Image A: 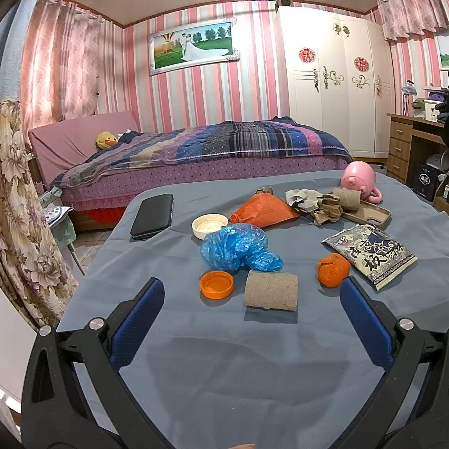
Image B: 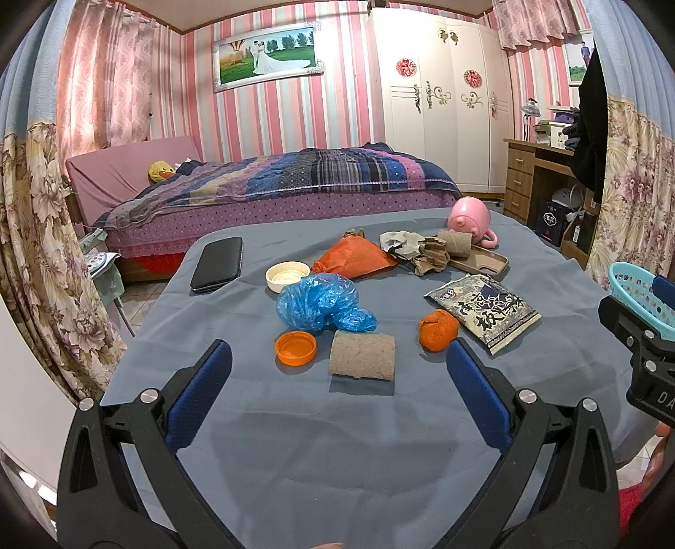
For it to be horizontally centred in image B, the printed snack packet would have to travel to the left.
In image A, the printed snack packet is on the right.
